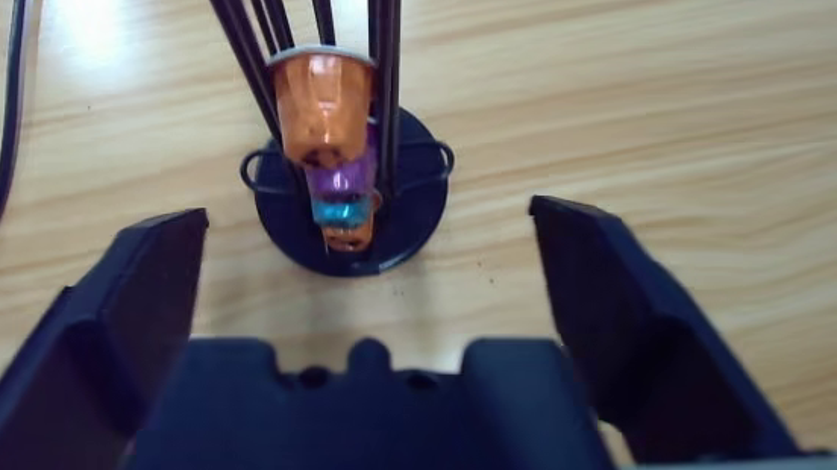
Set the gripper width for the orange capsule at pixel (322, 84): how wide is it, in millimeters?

~26 millimetres

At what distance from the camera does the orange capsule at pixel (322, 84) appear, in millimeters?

~122 millimetres

